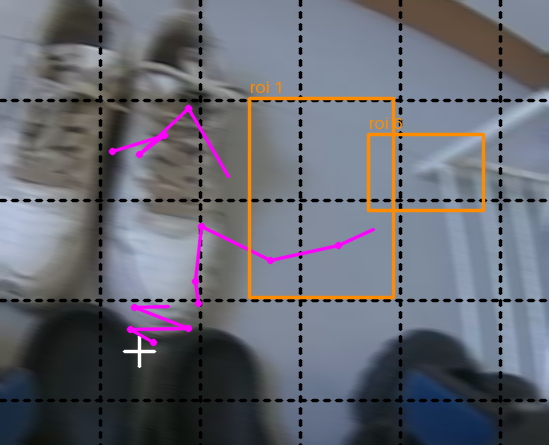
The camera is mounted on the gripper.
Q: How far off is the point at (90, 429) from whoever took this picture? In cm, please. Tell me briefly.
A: Depth: 40.4 centimetres.
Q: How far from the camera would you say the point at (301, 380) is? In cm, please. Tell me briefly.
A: About 53.3 centimetres.
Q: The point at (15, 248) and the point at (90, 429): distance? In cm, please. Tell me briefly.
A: Around 15.2 centimetres.
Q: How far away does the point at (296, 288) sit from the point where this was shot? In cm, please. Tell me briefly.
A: Close to 56.4 centimetres.
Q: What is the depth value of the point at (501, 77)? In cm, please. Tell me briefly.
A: Around 84.7 centimetres.
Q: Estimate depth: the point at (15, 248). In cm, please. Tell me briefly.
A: 40.6 centimetres.
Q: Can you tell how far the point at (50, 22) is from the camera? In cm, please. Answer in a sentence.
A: The camera is 45.3 centimetres from the point at (50, 22).
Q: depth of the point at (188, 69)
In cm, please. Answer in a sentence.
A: I'd estimate 47.2 centimetres.
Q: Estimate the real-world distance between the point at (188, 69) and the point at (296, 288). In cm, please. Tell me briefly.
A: Close to 23.6 centimetres.
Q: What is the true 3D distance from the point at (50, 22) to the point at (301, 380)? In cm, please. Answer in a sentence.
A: It comes to 40.3 centimetres.
